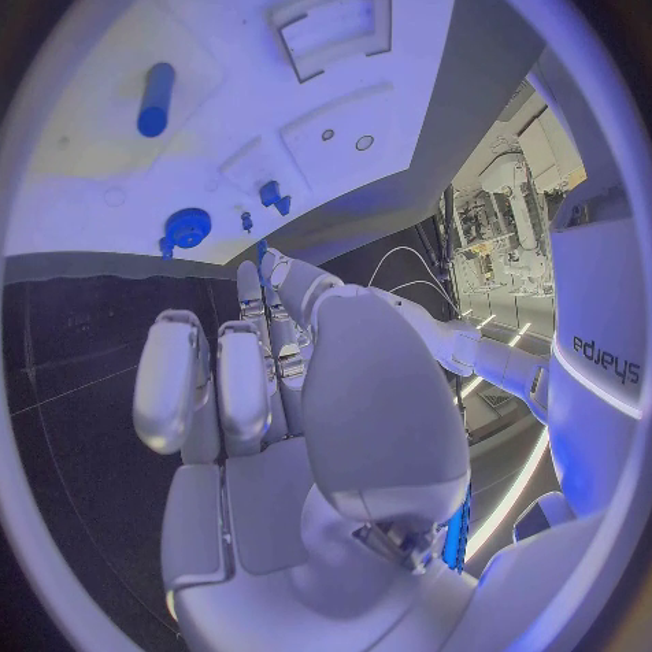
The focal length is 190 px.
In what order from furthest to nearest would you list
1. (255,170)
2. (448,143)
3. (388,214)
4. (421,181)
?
1. (388,214)
2. (421,181)
3. (448,143)
4. (255,170)

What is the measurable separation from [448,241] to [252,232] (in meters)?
0.673

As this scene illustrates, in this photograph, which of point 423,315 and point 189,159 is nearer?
point 189,159

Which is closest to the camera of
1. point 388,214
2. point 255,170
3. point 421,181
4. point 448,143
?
point 255,170

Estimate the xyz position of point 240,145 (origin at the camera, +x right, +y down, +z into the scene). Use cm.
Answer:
(-7.8, -13.4, 12.8)

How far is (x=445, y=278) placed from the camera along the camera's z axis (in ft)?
2.118

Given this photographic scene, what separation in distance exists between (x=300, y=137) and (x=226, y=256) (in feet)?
0.893

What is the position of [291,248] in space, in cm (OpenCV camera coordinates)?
(-8.9, -15.9, 45.2)

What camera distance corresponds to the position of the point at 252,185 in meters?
0.183

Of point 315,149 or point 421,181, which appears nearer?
point 315,149

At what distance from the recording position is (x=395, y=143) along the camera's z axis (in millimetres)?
189

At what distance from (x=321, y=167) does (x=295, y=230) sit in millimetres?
179

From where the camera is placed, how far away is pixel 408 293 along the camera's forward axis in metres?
0.709

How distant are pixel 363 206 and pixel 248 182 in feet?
0.871

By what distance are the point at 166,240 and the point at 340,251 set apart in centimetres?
57.2

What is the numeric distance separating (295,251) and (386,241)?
40.3 cm

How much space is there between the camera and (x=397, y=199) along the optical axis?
376 mm

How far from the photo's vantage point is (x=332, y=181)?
23.9 cm

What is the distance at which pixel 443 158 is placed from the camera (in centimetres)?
23.9

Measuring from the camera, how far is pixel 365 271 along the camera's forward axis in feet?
2.391

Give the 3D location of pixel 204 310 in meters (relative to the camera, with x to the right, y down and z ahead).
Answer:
(-0.630, -0.066, 0.836)

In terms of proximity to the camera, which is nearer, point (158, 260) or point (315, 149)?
point (315, 149)

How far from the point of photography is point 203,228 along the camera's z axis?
192 mm
